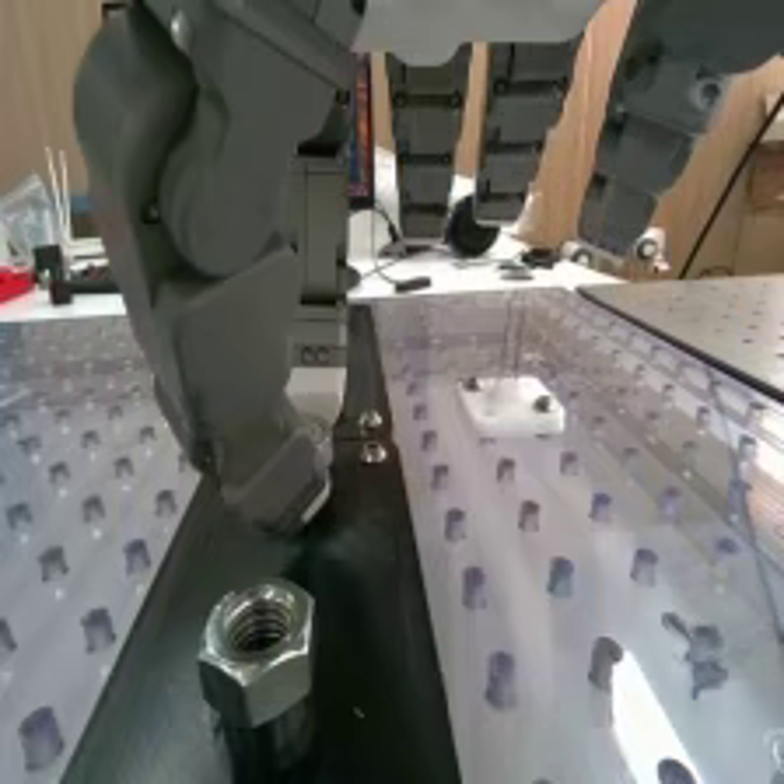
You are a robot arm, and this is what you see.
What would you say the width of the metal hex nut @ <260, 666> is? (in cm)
1.8 centimeters
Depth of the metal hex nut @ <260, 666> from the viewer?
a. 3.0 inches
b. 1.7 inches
a
